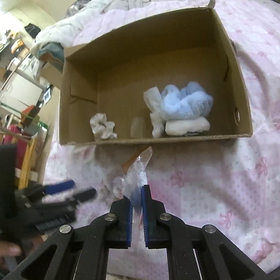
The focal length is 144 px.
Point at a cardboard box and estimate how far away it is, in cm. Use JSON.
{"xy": [241, 89], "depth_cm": 11.2}
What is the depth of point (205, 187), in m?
0.178
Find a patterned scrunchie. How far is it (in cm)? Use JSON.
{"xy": [102, 126], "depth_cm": 27.1}
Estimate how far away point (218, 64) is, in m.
0.187
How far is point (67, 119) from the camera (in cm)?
24.1
